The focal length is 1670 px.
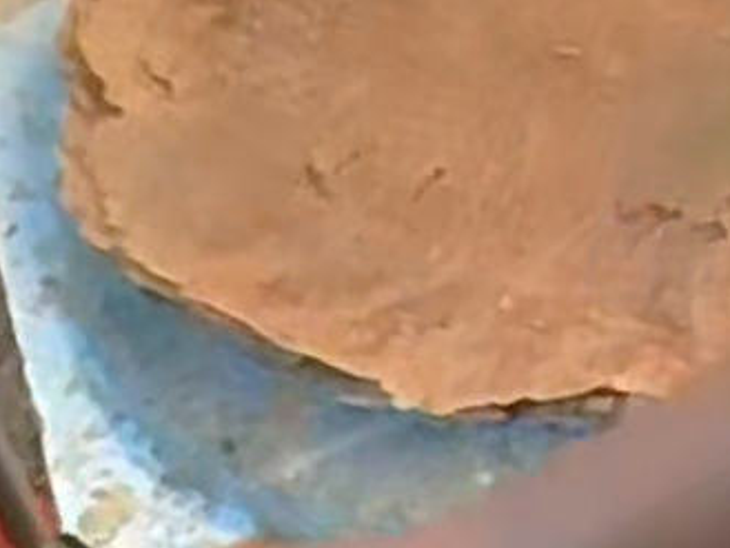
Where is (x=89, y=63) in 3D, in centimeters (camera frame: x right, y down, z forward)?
(-15.8, -12.2, 98.7)

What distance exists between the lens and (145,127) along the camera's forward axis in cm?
97.3

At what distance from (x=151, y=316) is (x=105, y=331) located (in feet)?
0.126

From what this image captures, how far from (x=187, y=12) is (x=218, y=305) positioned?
28.9cm

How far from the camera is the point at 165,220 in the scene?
36.41 inches

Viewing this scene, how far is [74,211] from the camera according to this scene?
941 millimetres

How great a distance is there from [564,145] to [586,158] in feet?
0.063

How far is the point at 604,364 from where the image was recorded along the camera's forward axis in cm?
79.3

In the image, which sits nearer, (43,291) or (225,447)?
(225,447)

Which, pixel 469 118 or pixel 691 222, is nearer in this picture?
pixel 691 222

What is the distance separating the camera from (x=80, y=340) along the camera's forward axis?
0.911m

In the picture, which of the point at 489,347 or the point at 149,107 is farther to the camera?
the point at 149,107

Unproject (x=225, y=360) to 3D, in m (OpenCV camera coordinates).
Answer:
(-0.070, 0.043, 0.850)

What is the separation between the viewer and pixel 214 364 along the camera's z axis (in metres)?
0.855

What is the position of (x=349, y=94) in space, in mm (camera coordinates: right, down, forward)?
(-9, -105, 980)

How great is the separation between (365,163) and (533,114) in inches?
4.03

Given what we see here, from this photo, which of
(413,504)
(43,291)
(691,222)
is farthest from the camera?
(43,291)

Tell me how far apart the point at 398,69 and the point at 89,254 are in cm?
21.0

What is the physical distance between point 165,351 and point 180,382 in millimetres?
23

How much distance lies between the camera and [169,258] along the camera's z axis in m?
0.899

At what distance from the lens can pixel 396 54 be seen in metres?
1.006

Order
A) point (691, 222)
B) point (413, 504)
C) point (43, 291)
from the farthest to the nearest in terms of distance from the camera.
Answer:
point (43, 291) > point (691, 222) > point (413, 504)

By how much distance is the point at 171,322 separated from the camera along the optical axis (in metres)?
0.876
